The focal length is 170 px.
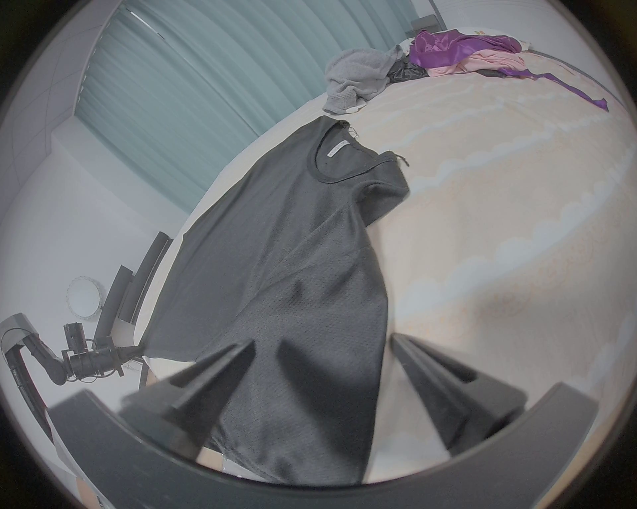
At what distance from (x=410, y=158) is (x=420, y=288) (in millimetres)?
120

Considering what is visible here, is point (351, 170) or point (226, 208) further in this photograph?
point (226, 208)

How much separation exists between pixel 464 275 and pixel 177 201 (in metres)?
2.926

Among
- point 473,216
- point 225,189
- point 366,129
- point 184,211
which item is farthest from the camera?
point 184,211

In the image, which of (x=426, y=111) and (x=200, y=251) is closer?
(x=426, y=111)

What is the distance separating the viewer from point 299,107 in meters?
1.136

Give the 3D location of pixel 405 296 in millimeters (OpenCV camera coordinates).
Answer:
(46, 22, 84)

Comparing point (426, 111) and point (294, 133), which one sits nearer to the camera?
point (426, 111)

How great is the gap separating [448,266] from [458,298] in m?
0.018

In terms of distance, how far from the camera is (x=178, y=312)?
24.2 cm

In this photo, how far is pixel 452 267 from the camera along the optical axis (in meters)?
0.075

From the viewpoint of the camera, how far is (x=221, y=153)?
1.448 meters

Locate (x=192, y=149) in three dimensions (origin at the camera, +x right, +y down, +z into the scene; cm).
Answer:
(-133.0, -111.3, 137.6)

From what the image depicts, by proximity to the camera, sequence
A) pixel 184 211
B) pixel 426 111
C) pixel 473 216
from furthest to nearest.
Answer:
pixel 184 211 > pixel 426 111 > pixel 473 216

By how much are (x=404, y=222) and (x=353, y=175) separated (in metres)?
0.077

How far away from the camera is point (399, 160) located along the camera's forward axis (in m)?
0.138

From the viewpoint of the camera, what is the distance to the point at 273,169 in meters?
0.290

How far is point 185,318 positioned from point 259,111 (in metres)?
1.638

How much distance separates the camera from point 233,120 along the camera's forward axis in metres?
1.195

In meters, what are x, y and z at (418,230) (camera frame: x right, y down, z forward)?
(0.062, -0.015, 0.097)

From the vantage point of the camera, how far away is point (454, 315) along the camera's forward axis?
64 mm

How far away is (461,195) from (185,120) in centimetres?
211.3

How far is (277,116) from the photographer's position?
1.195 m
